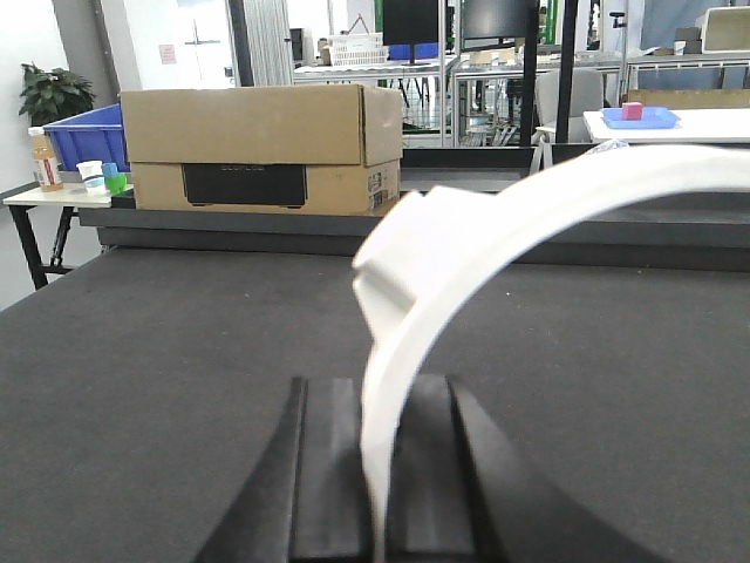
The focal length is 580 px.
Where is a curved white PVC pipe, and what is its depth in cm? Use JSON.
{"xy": [443, 241], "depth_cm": 9.3}
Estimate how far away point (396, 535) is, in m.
0.075
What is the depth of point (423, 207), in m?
0.103
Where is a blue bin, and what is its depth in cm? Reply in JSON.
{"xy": [91, 135], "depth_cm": 170.2}
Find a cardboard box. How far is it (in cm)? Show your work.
Position in the image: (277, 149)
Endpoints: (128, 149), (401, 149)
Span in pixels = 401 - 128 = 273 px
Physical span ≈ 50.3 cm
Depth = focal length * physical span / span in pixels = 580 * 50.3 / 273 = 106.9 cm
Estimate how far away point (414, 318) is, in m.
0.087
